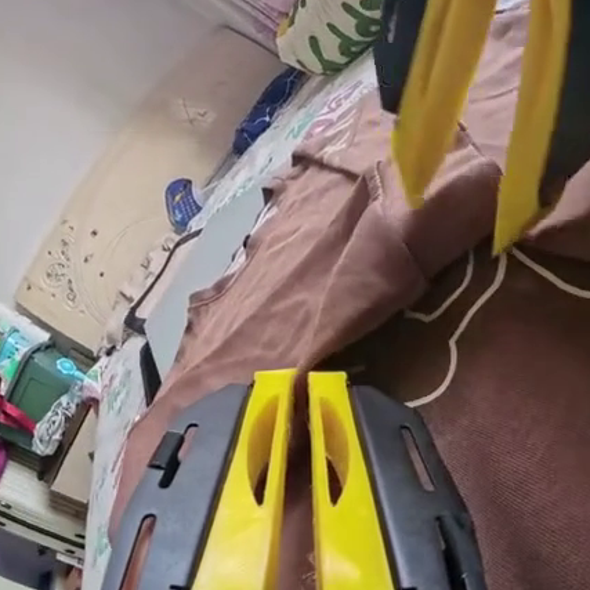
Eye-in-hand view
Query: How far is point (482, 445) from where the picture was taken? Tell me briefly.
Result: 0.160 meters, roughly.
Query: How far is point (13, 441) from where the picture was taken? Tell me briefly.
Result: 2.026 meters, roughly.
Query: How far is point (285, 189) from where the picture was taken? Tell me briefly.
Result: 0.738 meters, roughly.
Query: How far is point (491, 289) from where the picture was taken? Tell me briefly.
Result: 0.213 meters, roughly.
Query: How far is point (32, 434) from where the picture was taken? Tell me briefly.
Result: 2.070 meters, roughly.
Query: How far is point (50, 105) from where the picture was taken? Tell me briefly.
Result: 2.312 meters, roughly.
